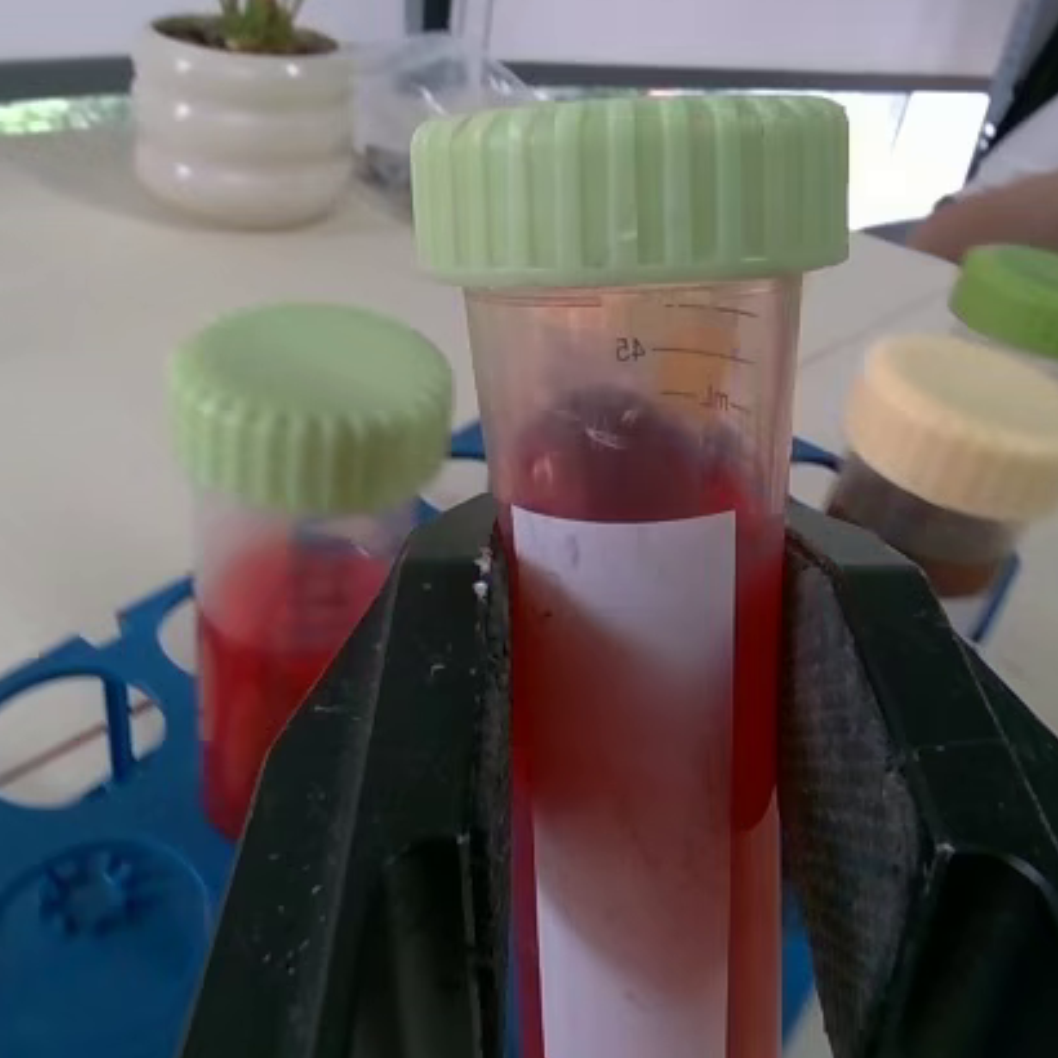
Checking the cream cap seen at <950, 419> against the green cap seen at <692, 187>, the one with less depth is the green cap.
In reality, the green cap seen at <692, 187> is 1.2 cm wide.
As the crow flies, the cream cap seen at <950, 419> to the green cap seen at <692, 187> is 9.3 cm.
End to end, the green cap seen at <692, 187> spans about 3.2 cm.
